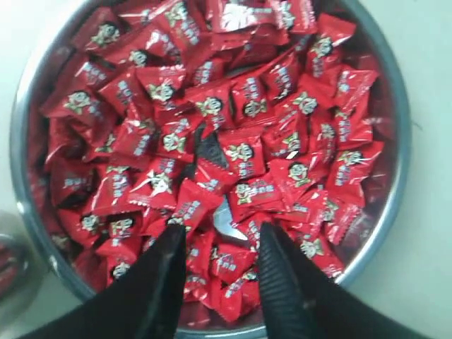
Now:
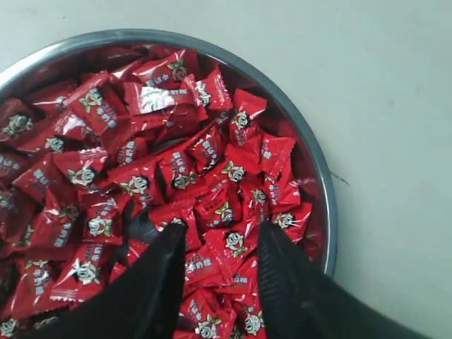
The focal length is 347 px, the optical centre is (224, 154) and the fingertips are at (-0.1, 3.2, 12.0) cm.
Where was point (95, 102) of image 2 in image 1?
[180, 17]
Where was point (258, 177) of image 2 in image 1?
[329, 112]
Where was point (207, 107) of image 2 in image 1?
[289, 30]
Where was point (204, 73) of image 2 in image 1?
out of view
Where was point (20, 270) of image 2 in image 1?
[101, 174]
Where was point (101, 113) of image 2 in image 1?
[185, 28]
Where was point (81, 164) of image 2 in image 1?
[161, 80]
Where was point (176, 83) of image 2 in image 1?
[260, 3]
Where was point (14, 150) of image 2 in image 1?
[101, 60]
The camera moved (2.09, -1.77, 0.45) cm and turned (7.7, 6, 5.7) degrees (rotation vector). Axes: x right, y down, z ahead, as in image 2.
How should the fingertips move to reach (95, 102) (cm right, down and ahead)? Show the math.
Same point in image 1: (180, 17)
Lens distortion: small
Without the rotation = (180, 17) rotated by (-7.7, -6, -5.7) degrees = (134, 73)
Shift in x = 134 - 95 = 39 px
Pixels from centre = 134 - 224 = -90 px
Depth = (focal length · move right - pixels from centre · move ahead) / shift = (347 · 2.09 - (-90) · 0.45) / 39 = (725.23 - (-40.5)) / 39 = 765.73 / 39 = 19.6 cm
Right of the camera = (x - centre x) · depth / focal length = (95 - 224) · 19.6 / 347 = -7.3 cm
Down from the camera = (y - centre y) · depth / focal length = (102 - 154) · 19.6 / 347 = -2.9 cm
From the fingertips = (right, down, depth) - fingertips = (-7.3, -2.9, 19.6) - (-0.1, 3.2, 12.0) = (-7.2, -6.1, 7.6) cm
Between the fingers? no
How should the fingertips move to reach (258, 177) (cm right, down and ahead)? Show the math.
Same point in image 1: (329, 112)
Lens distortion: small
Without the rotation = (329, 112) rotated by (-7.7, -6, -5.7) degrees = (287, 151)
Shift in x = 287 - 258 = 29 px
Pixels from centre = 287 - 224 = 63 px
Depth = (focal length · move right - pixels from centre · move ahead) / shift = (347 · 2.09 - 63 · 0.45) / 29 = (725.23 - 28.35) / 29 = 696.88 / 29 = 24.0 cm
Right of the camera = (x - centre x) · depth / focal length = (258 - 224) · 24.0 / 347 = 2.4 cm
Down from the camera = (y - centre y) · depth / focal length = (177 - 154) · 24.0 / 347 = 1.6 cm
From the fingertips = (right, down, depth) - fingertips = (2.4, 1.6, 24.0) - (-0.1, 3.2, 12.0) = (2.5, -1.6, 12.0) cm
Between the fingers? no
